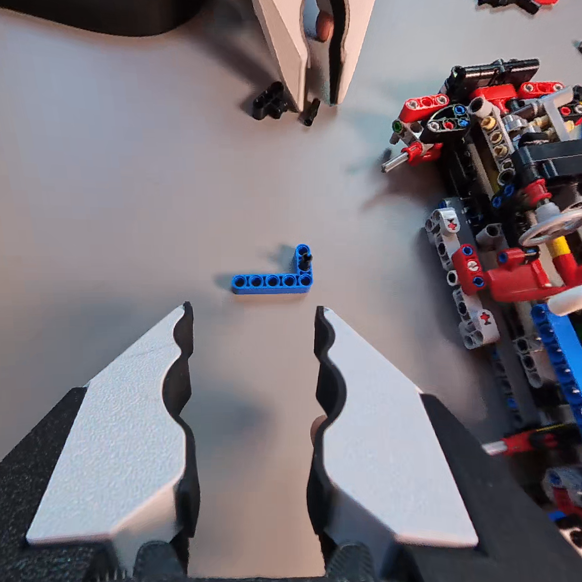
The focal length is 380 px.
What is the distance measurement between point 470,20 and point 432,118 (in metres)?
0.123

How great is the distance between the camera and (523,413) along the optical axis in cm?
17.2

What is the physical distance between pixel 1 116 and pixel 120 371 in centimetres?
19.9

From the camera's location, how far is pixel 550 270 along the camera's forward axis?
22.0cm

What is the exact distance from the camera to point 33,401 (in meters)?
0.154

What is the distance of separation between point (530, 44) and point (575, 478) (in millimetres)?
266

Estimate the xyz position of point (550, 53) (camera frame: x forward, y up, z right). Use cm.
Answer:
(28.3, 14.4, 16.1)

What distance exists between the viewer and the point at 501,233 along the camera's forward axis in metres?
0.198

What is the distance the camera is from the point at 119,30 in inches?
9.48

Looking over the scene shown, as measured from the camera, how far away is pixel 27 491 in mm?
60

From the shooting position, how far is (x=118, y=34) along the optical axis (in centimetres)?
24.2

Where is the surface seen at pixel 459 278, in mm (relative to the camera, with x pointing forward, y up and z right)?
(194, 2, 79)

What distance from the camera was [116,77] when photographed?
231 millimetres

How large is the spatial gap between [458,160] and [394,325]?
90 millimetres

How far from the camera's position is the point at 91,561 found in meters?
0.050

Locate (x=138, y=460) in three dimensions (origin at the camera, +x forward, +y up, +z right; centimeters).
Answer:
(6.8, -3.4, -3.0)
